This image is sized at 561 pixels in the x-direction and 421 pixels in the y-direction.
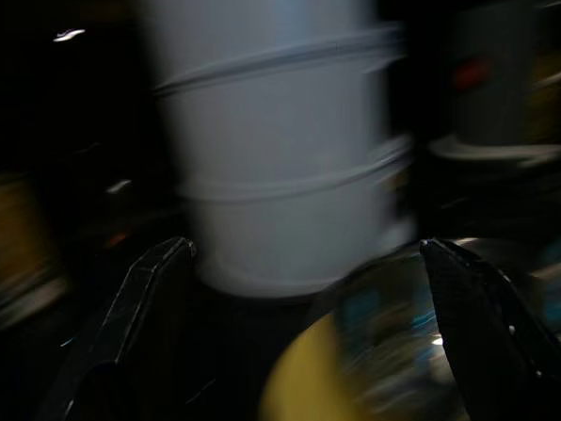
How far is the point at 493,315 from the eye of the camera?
73mm

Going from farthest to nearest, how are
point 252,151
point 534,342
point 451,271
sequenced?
point 252,151
point 451,271
point 534,342

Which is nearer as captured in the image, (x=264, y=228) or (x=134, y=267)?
(x=134, y=267)

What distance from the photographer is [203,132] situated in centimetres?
36.0

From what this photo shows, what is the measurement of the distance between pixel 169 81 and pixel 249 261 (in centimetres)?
19.0

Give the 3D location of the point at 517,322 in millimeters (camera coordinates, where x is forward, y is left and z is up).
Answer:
(70, -43, -20)

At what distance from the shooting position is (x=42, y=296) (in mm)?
432

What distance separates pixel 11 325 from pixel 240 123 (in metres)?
0.334

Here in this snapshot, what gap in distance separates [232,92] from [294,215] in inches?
4.83

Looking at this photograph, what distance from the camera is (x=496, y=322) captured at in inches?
2.83

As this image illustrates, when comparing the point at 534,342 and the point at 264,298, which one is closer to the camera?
the point at 534,342

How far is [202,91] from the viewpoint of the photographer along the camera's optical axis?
1.134 ft

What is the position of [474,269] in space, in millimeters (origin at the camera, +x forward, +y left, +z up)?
(84, -43, -13)

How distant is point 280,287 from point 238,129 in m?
0.155

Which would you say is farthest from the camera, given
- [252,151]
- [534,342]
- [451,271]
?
[252,151]

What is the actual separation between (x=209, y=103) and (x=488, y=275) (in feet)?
1.007

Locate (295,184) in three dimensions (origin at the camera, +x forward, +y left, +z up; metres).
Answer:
(0.351, -0.013, 0.024)

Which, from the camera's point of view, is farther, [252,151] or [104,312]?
[252,151]

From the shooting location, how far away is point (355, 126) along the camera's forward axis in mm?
365

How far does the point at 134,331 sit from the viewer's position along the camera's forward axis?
68 mm

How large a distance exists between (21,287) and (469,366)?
1.542 feet

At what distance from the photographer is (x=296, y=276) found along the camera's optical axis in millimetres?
370

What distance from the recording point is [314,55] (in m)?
0.334
